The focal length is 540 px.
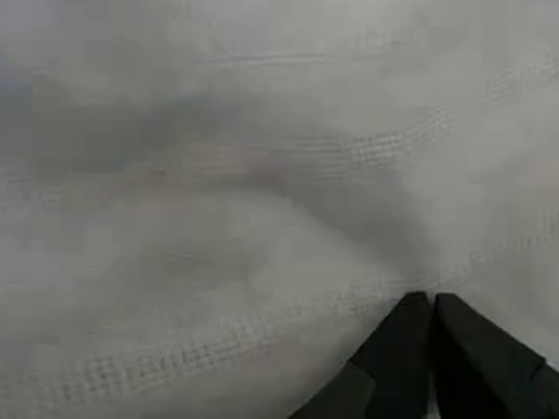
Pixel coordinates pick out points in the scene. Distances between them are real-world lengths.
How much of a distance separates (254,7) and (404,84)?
0.032 meters

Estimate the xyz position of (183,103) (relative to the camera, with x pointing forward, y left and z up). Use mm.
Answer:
(97, 16, 18)

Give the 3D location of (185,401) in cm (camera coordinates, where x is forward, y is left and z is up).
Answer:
(9.5, 1.6, -3.3)

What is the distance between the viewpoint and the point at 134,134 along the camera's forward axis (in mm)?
97

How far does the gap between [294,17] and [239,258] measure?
0.046 m

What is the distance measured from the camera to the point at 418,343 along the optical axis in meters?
0.078

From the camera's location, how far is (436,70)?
108 millimetres

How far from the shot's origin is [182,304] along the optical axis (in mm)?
100

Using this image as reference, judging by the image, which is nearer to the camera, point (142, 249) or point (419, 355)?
point (419, 355)

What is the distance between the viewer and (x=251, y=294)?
101mm

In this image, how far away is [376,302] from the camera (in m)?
0.104

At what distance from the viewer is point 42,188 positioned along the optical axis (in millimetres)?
97

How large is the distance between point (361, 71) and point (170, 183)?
0.042 metres

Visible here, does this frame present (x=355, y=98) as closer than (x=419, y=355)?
No

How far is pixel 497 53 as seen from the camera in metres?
0.111

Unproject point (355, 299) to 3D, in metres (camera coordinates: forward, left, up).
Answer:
(0.103, -0.015, -0.018)

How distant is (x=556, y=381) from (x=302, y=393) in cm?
4.7

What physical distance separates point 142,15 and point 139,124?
1.8 cm

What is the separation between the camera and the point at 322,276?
104 mm

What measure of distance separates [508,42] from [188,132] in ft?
0.233
